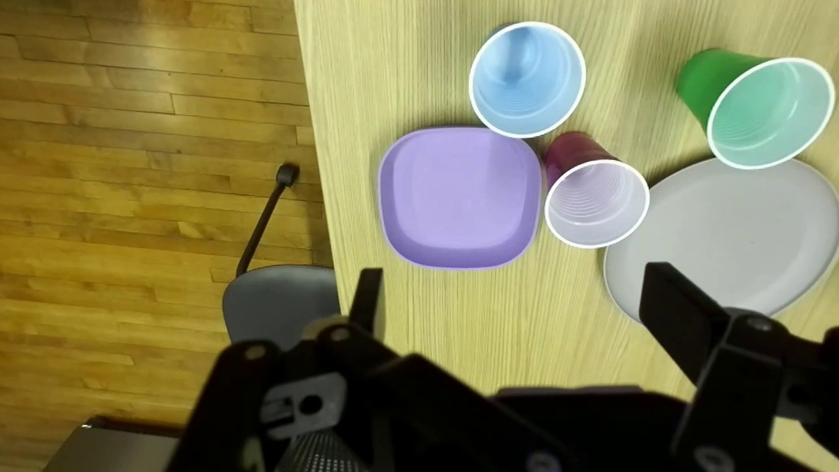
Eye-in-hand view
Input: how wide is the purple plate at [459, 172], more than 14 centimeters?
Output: Yes.
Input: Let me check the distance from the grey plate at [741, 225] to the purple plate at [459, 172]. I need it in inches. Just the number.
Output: 13.1
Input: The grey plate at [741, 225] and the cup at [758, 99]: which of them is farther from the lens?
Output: grey plate
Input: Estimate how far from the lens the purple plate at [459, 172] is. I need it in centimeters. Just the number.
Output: 55.8
